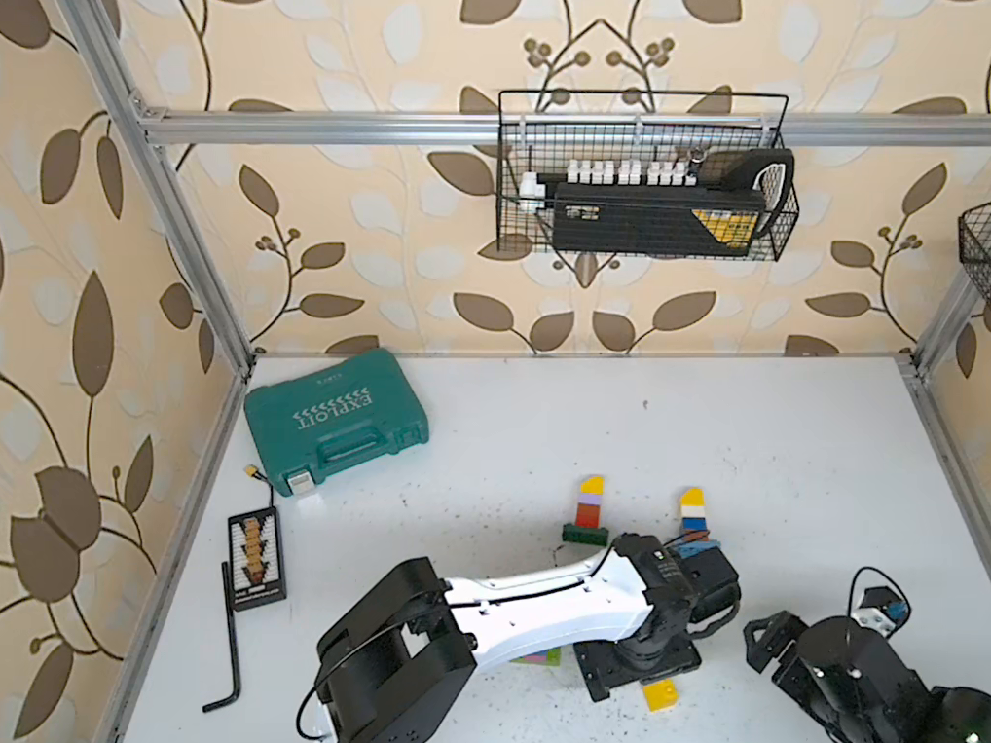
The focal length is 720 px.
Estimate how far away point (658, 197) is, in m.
0.84
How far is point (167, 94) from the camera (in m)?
0.92
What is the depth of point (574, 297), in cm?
116.5
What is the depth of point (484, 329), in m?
1.22
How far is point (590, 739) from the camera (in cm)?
84.1
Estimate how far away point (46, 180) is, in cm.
78.8
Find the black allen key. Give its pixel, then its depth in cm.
(226, 571), 95.9 cm
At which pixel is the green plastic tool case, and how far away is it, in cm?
(307, 427), 107.1 cm
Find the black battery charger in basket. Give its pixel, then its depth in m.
(726, 203), 0.828 m
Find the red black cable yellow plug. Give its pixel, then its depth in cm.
(250, 469), 107.7 cm
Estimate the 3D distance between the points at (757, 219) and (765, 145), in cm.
14.5
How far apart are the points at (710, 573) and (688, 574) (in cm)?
2.0
